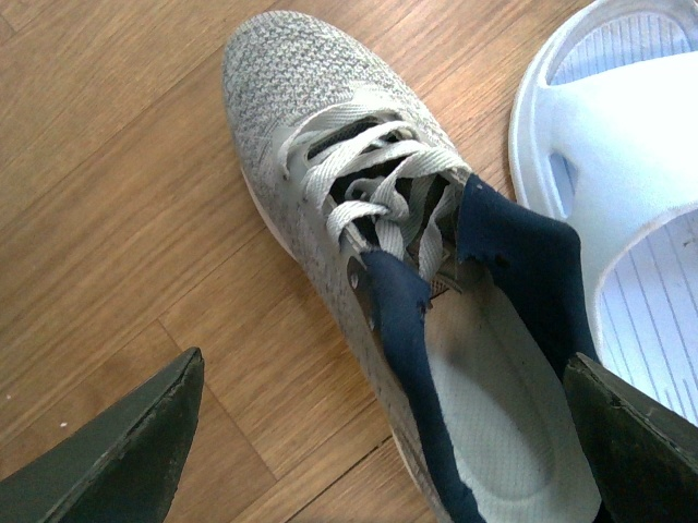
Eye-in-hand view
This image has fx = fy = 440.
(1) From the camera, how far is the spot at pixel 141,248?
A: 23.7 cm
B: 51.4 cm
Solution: A
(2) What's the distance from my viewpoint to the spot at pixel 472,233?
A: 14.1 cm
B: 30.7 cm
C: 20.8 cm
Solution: A
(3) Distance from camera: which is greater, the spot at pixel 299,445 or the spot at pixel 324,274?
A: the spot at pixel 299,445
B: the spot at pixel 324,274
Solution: A
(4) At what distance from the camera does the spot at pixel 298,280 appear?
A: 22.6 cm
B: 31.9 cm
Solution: A
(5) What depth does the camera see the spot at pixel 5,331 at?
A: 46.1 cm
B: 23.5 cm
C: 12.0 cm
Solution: B
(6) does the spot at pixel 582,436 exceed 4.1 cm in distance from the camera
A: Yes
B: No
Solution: A
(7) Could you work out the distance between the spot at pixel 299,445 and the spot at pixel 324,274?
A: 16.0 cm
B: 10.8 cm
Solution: B
